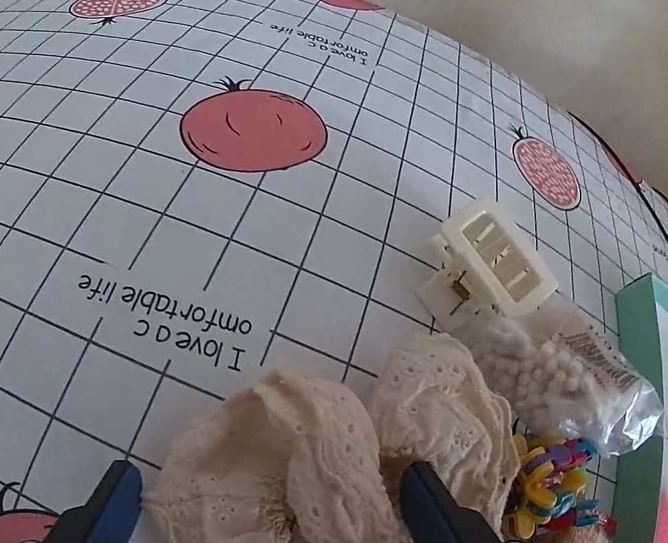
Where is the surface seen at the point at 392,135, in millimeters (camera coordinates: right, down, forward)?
(33, -74, 221)

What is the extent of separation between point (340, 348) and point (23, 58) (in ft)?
0.824

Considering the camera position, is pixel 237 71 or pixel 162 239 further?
pixel 237 71

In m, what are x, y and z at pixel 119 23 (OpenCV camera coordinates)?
(-0.128, -0.173, 0.219)

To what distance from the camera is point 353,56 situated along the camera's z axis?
25.5 centimetres

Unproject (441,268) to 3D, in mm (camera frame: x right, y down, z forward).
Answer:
(44, -2, 169)

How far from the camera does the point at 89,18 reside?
0.216 metres

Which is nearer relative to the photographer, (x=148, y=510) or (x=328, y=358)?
(x=148, y=510)

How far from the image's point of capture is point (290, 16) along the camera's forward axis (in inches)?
10.38

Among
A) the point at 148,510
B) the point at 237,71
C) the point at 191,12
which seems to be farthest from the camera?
the point at 191,12

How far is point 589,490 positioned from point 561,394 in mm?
87

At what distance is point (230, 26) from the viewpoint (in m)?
0.239

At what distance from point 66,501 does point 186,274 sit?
0.294ft

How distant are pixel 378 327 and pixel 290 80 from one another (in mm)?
148

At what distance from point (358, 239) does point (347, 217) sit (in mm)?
12

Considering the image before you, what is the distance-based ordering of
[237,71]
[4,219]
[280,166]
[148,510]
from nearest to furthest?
[148,510], [4,219], [280,166], [237,71]

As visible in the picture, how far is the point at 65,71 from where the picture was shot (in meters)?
0.185

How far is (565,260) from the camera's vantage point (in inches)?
8.79

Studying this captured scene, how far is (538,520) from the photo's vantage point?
0.113 metres

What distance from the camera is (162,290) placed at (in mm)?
141

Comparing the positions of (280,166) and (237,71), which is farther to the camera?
(237,71)

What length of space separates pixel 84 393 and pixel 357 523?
95mm

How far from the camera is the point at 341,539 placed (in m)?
0.081
